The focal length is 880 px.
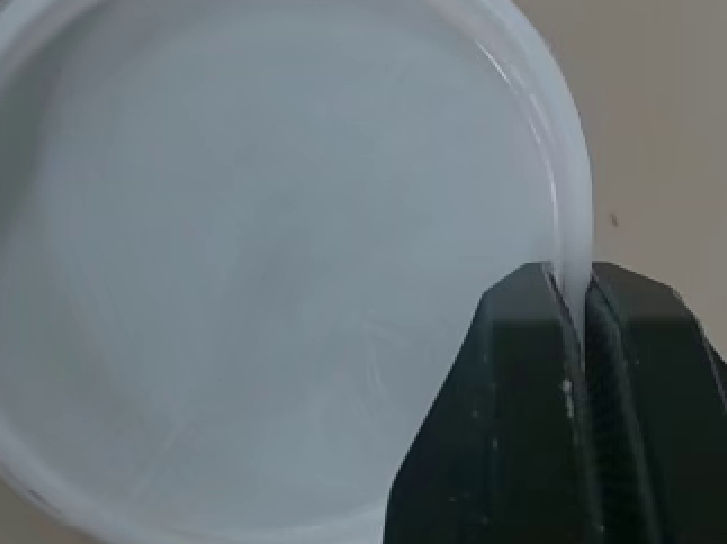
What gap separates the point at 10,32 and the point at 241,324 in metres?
0.040

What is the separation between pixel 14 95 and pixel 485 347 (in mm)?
59

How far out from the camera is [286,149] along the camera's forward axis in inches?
4.10

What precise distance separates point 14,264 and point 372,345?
0.133 feet

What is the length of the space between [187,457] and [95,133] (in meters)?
0.038

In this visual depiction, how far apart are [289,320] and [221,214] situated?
0.048 feet

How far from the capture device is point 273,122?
104mm

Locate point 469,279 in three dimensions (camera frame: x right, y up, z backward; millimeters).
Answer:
(13, -1, -104)

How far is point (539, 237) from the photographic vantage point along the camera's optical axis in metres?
0.101

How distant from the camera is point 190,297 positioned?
0.107 metres

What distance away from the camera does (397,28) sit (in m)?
0.100

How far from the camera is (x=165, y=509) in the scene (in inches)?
4.09

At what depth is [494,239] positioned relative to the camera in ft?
0.336

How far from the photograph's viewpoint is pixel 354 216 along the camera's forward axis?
105 millimetres

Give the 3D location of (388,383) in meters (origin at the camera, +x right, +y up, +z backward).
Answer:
(0.003, -0.013, -0.107)

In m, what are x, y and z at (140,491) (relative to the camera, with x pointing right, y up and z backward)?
(-0.024, -0.024, -0.104)

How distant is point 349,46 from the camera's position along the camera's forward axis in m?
0.101
